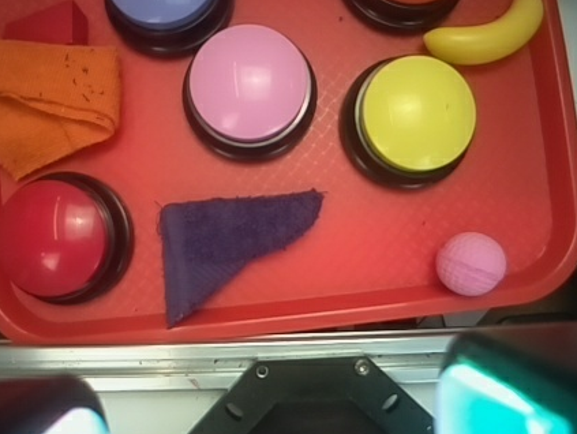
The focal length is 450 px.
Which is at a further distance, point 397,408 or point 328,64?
point 328,64

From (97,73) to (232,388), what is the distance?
21.1cm

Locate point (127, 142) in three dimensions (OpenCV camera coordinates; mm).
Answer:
(-108, -50, 301)

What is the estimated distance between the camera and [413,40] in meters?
0.320

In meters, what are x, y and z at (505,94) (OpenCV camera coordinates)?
(0.155, -0.087, 0.322)

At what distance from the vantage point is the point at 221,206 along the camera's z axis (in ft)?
0.951

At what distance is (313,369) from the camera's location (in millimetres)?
266

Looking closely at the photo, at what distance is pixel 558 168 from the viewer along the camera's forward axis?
313mm

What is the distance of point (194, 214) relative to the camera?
11.27 inches

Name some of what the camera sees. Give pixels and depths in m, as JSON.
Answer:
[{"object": "red tray", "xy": [274, 296], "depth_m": 0.299}]

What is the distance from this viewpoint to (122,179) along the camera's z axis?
299 millimetres

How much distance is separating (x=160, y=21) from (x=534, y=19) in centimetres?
25.5

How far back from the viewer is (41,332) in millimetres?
279

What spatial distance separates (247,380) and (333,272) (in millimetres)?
90

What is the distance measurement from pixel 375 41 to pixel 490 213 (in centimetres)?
14.4

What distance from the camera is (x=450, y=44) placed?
0.306 metres
